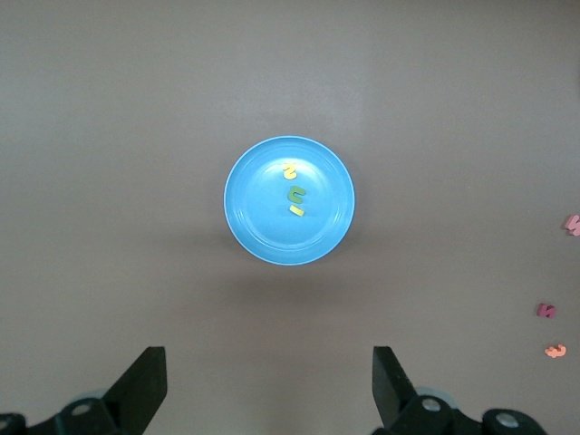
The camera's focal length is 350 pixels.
Not the length, the width: how wide is the blue plate in cm? Roughly is fine. Spell it out. Answer: twenty centimetres
What is the depth value of the blue plate in cm? Roughly is fine. Spell it out. Answer: fifty-five centimetres
